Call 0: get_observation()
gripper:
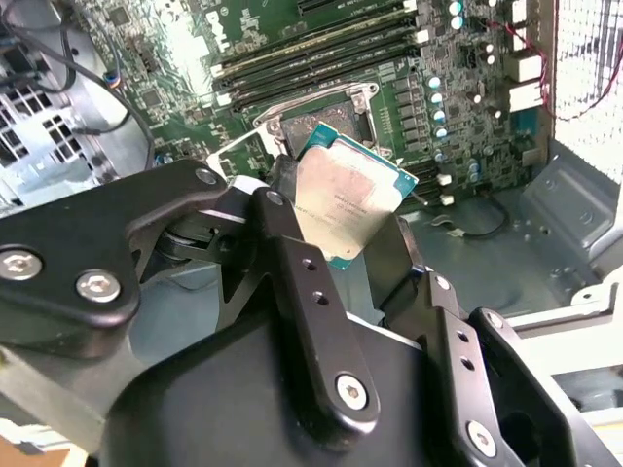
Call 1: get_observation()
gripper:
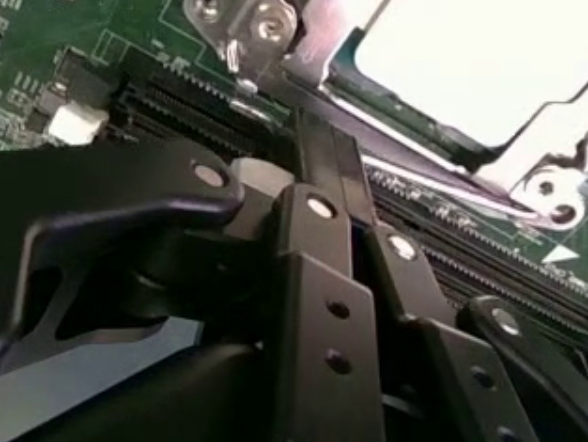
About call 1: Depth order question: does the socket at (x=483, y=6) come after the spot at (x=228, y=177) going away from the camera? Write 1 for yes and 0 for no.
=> 1
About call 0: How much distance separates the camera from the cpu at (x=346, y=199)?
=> 0.147 m
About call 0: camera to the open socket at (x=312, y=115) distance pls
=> 0.306 m
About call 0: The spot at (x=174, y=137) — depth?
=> 0.323 m
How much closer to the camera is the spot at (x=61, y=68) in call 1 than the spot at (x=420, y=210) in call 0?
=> 0.199 m
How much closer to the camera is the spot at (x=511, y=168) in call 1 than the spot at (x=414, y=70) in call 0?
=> 0.125 m
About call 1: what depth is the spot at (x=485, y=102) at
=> 0.151 m
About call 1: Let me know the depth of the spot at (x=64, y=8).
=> 0.148 m
